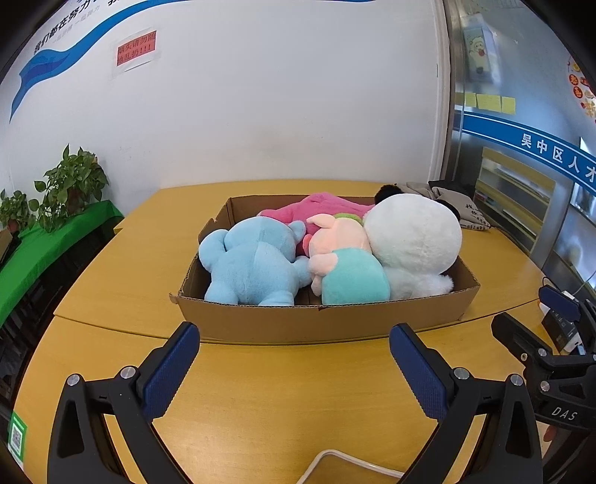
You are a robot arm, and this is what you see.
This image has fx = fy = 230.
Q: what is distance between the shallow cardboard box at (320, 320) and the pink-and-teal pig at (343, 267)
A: 7.2 cm
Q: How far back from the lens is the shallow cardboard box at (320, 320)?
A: 26.6 cm
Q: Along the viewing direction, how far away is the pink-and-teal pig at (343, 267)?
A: 28.5 cm
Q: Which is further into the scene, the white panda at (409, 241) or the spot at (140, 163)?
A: The spot at (140, 163)
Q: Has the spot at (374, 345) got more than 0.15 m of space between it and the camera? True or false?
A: True
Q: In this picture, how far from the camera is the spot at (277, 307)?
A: 24.6 cm
